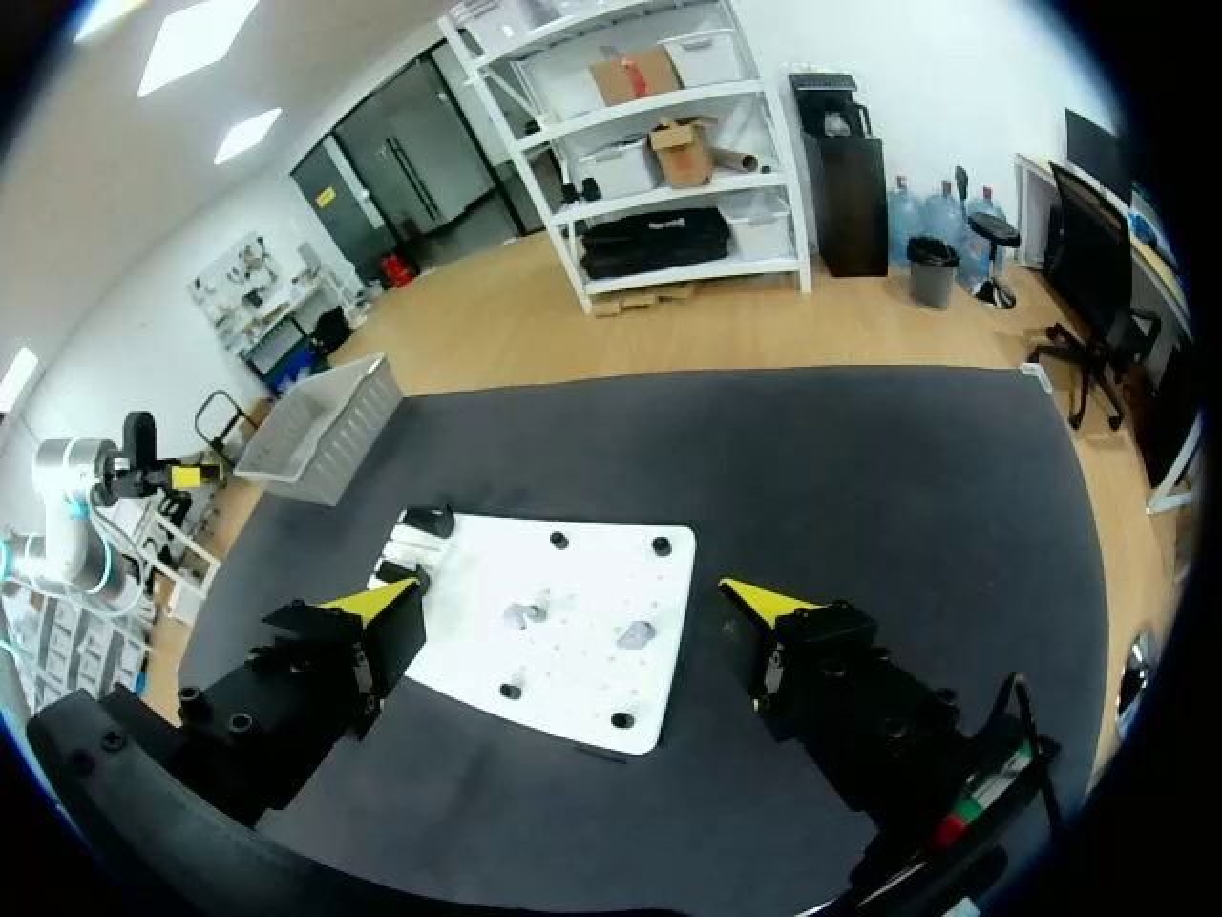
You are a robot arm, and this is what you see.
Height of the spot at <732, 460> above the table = 0.0 inches
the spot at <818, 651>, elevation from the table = 7.1 inches
